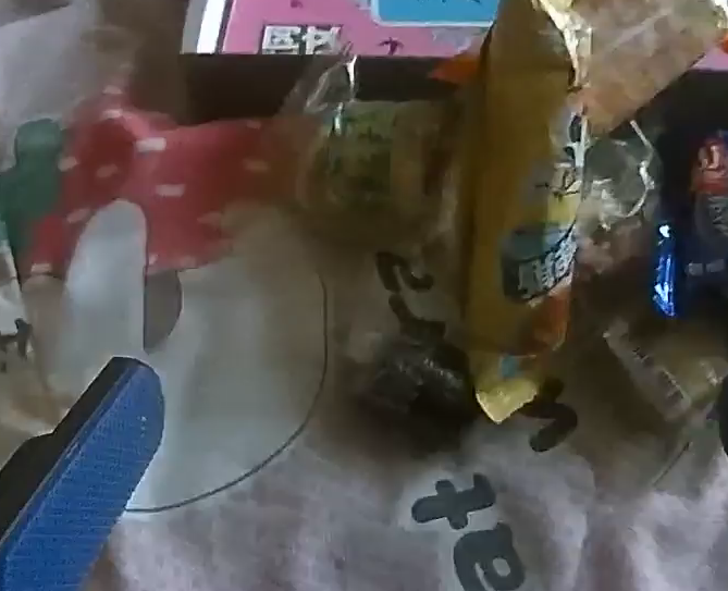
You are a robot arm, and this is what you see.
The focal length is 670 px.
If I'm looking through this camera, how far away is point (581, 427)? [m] The camera is 0.176 metres from point (581, 427).
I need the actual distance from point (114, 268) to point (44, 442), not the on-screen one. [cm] My estimate is 10.0 centimetres.
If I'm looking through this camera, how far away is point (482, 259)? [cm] 16.4 centimetres, roughly.
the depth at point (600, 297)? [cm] Point (600, 297) sits about 17.8 centimetres away.
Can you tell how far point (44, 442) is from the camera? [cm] That's 8.8 centimetres.
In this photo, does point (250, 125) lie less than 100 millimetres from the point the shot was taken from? no
